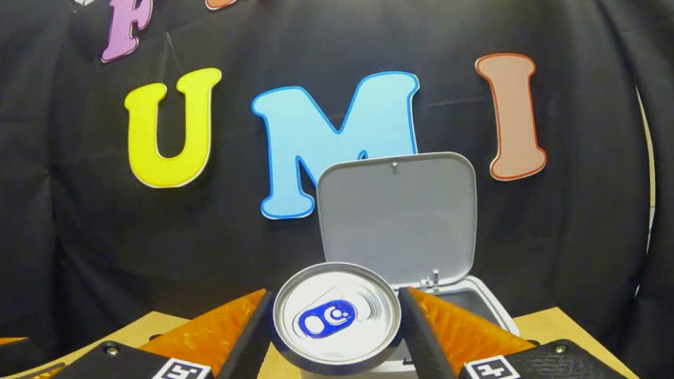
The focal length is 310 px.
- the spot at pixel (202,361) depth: 3 in
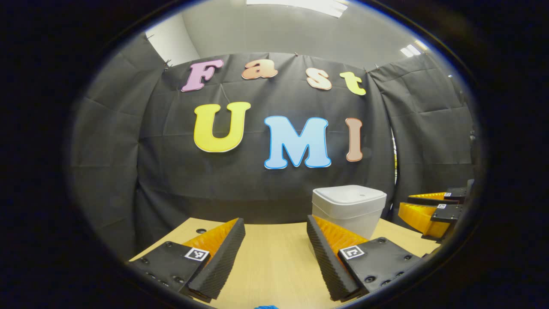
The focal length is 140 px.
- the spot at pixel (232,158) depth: 29 in
